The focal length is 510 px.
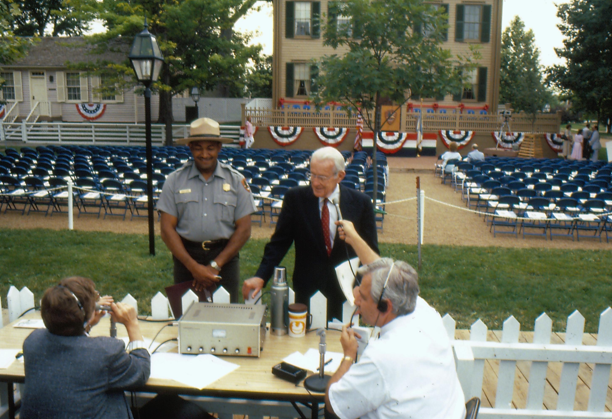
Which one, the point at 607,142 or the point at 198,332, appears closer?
the point at 198,332

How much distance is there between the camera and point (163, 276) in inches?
270

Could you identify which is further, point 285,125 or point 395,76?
point 285,125

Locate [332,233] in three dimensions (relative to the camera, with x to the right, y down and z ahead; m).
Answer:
(0.20, 0.18, 3.71)

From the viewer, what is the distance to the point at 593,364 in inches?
169

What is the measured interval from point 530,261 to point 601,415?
4.81 meters

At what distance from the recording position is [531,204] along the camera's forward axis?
10.9m

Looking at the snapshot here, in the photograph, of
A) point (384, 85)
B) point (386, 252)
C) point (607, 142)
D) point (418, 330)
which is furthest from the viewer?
point (607, 142)

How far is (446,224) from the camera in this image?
36.2 ft

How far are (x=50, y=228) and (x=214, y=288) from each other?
7077 mm

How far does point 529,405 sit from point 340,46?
27462mm

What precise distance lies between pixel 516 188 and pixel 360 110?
4726 millimetres

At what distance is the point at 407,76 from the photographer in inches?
422

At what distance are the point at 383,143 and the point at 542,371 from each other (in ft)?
79.3

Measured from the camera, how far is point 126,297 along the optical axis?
11.4 ft

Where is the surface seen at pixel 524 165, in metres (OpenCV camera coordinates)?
(7.70, -1.54, 17.68)

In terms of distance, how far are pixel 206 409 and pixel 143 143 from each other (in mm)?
28446

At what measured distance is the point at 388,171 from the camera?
767 inches

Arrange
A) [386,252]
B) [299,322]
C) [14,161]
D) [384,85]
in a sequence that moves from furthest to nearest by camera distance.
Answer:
[14,161] > [384,85] > [386,252] > [299,322]

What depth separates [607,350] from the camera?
3264mm

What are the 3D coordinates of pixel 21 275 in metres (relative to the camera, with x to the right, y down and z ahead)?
(-3.72, 0.87, 6.73)

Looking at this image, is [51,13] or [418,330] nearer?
[418,330]

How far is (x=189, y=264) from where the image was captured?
3.95 meters
